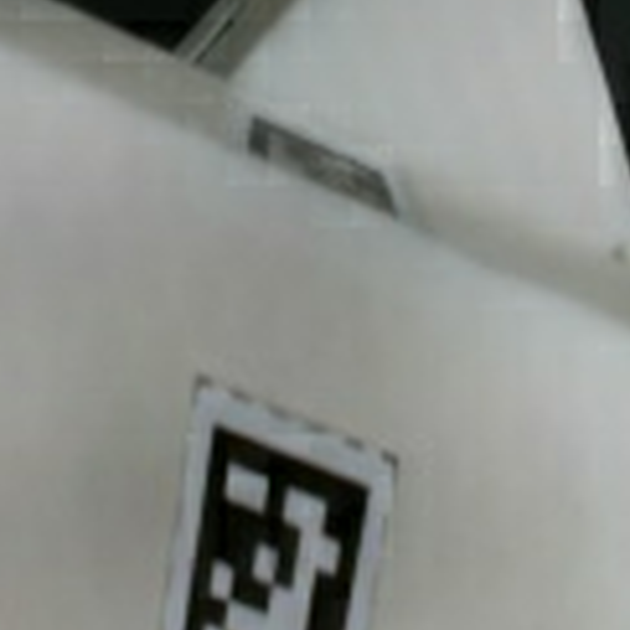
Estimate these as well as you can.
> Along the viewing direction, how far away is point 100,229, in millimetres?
It's about 91 millimetres away.
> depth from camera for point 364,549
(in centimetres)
Around 9.9 centimetres.
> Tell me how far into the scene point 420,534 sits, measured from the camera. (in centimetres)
9.9 centimetres or so.
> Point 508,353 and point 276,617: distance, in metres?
They're about 0.033 metres apart.
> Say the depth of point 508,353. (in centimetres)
That's 9.6 centimetres.
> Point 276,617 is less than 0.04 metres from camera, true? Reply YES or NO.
NO
